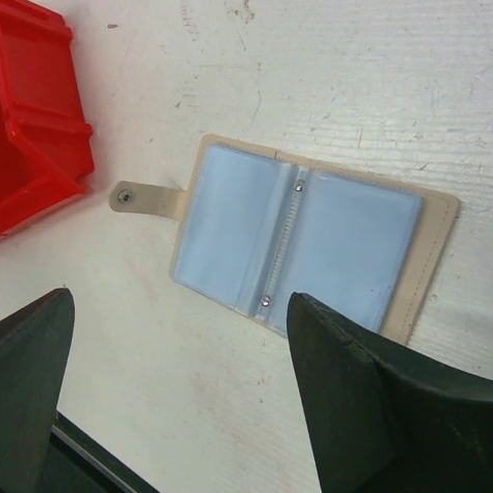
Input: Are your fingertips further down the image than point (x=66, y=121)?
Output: Yes.
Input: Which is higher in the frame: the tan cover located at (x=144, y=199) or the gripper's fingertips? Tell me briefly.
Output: The tan cover located at (x=144, y=199) is higher in the frame.
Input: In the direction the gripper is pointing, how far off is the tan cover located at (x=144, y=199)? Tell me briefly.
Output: Around 14.1 centimetres forward.
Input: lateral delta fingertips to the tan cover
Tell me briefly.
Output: 2.7 centimetres left, roughly.
